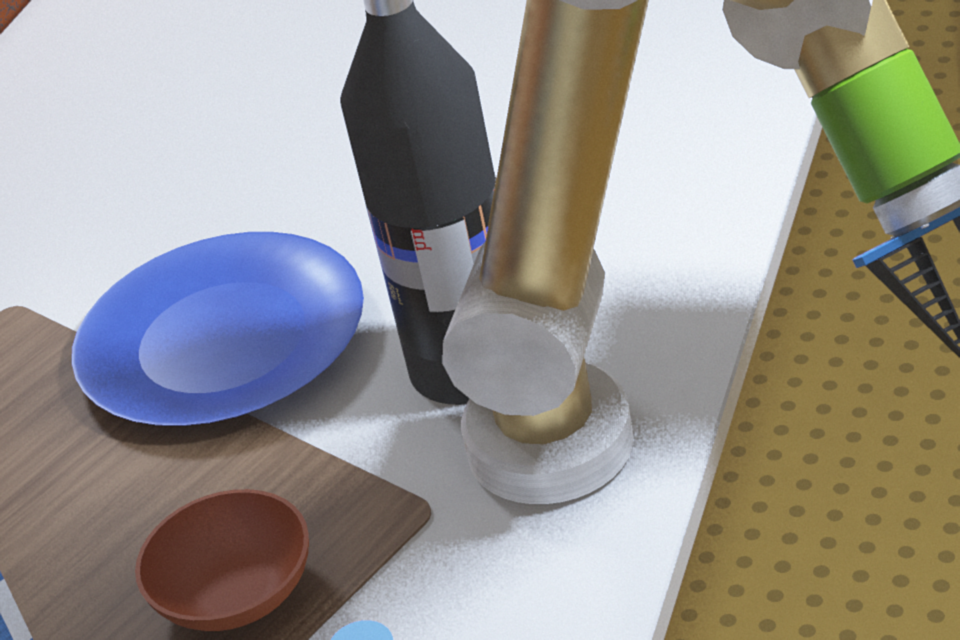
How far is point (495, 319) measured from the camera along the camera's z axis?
3.687 ft

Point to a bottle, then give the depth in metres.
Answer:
(419, 176), 1.177 metres

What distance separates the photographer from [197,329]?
1.404 metres

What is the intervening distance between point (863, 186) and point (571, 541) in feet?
0.945

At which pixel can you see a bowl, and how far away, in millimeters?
[223, 559], 1212 millimeters

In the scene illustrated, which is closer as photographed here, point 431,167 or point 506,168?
point 506,168

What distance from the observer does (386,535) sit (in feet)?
3.970

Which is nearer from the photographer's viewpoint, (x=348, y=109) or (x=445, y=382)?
(x=348, y=109)

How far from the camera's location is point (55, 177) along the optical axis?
5.293 ft

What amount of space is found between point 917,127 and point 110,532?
23.14 inches

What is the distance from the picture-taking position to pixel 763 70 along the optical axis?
1559 millimetres

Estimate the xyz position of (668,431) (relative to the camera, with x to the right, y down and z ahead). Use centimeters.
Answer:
(12.5, 7.4, 124.5)

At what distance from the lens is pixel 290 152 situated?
1582mm

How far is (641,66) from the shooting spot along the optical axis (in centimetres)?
159.5

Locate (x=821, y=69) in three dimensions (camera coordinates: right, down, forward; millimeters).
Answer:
(198, -145, 1084)

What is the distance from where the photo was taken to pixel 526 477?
3.915 ft

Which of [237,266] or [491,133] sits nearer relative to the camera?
[237,266]

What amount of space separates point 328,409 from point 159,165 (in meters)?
0.381

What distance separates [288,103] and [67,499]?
48.8 cm
